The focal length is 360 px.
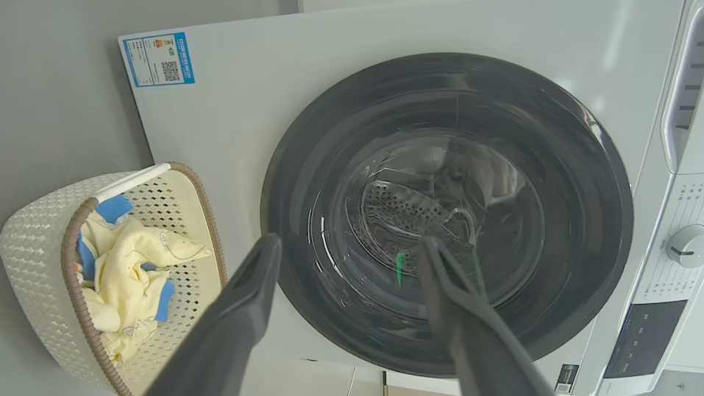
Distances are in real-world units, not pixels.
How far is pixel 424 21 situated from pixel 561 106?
18.0 centimetres

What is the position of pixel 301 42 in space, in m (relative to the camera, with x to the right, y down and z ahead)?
(-0.062, -0.192, 0.442)

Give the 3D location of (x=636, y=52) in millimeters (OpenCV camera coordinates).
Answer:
(311, -159, 387)

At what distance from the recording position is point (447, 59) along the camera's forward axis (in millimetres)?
400

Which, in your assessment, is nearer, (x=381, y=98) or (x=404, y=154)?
(x=381, y=98)

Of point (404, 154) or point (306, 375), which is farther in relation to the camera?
point (306, 375)

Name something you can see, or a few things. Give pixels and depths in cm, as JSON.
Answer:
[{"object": "control dial", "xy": [693, 246], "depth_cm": 45.7}, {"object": "door", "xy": [332, 126], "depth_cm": 44.9}]

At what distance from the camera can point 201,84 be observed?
48.9 centimetres

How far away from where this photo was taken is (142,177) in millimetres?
385

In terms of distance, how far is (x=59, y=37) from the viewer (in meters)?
0.462

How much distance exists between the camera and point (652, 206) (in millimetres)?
454

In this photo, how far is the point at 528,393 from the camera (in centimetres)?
6.6

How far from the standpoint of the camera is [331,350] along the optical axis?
65.2 centimetres

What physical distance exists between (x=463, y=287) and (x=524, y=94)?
14.71 inches

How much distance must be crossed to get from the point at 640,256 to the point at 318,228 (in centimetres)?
44.2

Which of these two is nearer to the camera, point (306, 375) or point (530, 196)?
point (530, 196)

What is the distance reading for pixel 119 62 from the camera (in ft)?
1.830

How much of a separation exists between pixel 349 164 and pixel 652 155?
37.4cm
